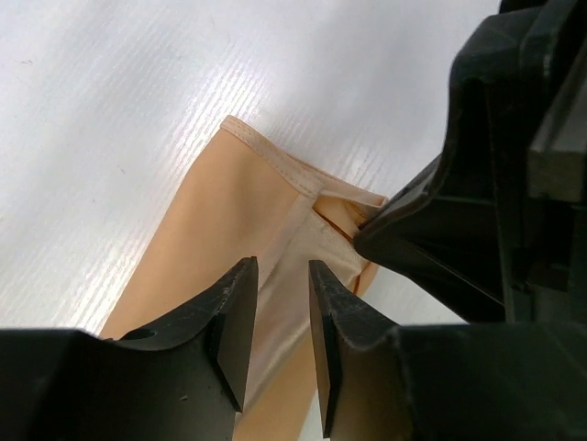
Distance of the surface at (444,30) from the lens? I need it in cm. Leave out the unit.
23.9
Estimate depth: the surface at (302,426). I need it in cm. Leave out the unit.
20.4
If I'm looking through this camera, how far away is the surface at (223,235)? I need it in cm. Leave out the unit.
17.7
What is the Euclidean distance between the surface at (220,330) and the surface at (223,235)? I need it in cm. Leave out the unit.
10.0
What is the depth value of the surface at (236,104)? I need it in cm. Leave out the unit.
20.2
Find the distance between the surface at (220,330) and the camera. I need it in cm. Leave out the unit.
8.0
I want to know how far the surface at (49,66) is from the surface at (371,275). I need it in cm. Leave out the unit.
19.8
